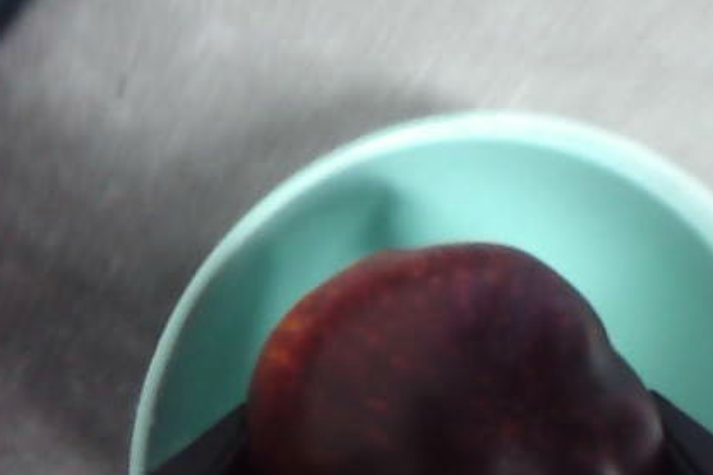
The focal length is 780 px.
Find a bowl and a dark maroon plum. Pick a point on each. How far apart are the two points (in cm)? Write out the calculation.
Bowl: at (691, 300), depth ≈ 15.9 cm
Dark maroon plum: at (455, 438), depth ≈ 9.5 cm
Offset in the image plane ≈ 4.9 cm
Depth offset = 15.9 − 9.5 = 6.4 cm
Distance = √(offset in the image plane² + depth offset²) = √(4.9² + 6.4²) = 8.1 cm
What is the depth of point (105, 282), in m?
0.18
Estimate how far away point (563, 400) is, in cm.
9.9
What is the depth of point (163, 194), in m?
0.18
